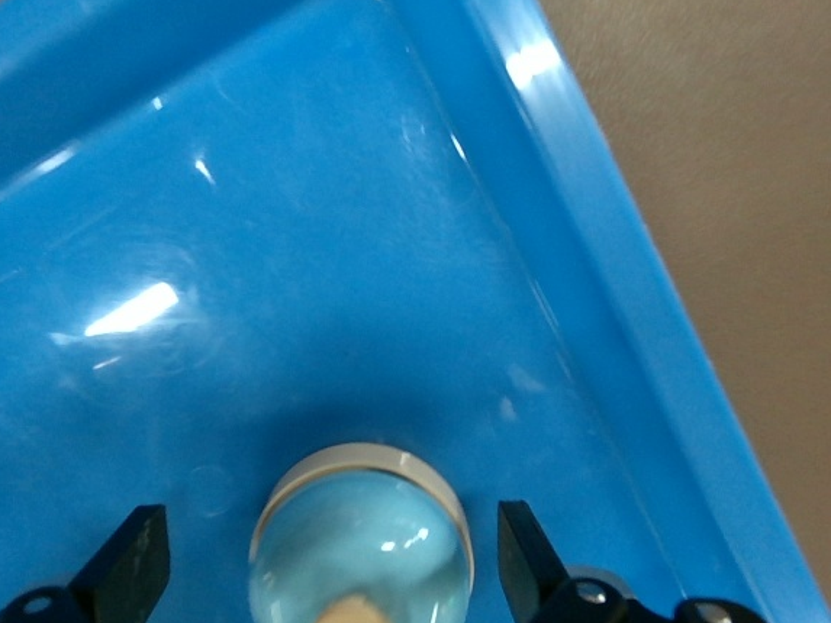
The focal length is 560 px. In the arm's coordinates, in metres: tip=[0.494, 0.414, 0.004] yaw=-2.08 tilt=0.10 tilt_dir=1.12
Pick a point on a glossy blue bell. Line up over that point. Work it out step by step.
Glossy blue bell: at (360, 545)
Spot straight below the gripper: (333, 513)
Offset right in the picture ~ 0.010 m
Offset up in the picture ~ 0.006 m (measured parallel to the ground, though from here the point appears below the landing spot)
Picture right, in the arm's axes = (cos(yaw), sin(yaw)) = (cos(-2.08), sin(-2.08)) = (-0.487, -0.873)
Picture up, in the arm's axes = (-sin(yaw), cos(yaw)) = (0.873, -0.487)
Move = offset right * picture right + offset up * picture up = 0.010 * (-0.487, -0.873) + 0.006 * (0.873, -0.487) = (0.000, -0.012) m
Goal = tip + move = (0.494, 0.414) + (0.000, -0.012) = (0.494, 0.402) m
Length of the move = sqrt(0.000**2 + (-0.012)**2) = 0.012 m
Lined up to begin with (within 0.02 m)? 0.012 < 0.02, so yes
